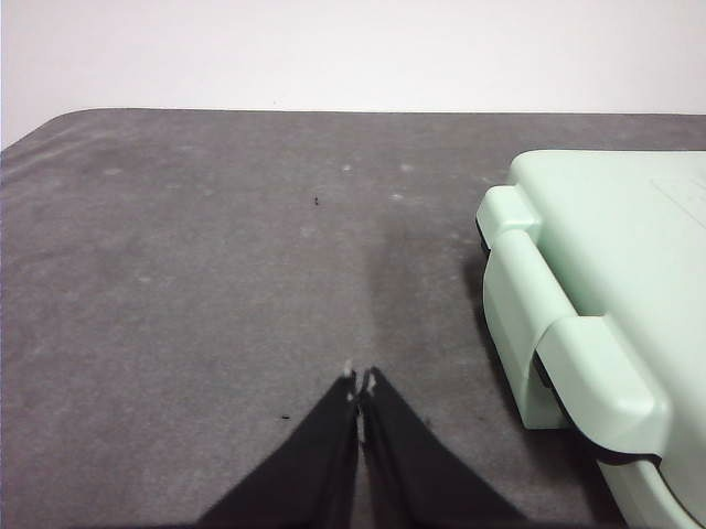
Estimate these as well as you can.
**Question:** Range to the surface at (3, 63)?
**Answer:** The camera is 62.3 centimetres from the surface at (3, 63).

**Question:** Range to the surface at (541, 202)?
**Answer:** The camera is 27.8 centimetres from the surface at (541, 202).

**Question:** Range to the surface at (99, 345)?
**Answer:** The camera is 29.4 centimetres from the surface at (99, 345).

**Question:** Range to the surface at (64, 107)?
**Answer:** The camera is 65.9 centimetres from the surface at (64, 107).

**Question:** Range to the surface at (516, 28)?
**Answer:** The camera is 63.2 centimetres from the surface at (516, 28).

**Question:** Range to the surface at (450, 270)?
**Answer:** The camera is 36.9 centimetres from the surface at (450, 270).

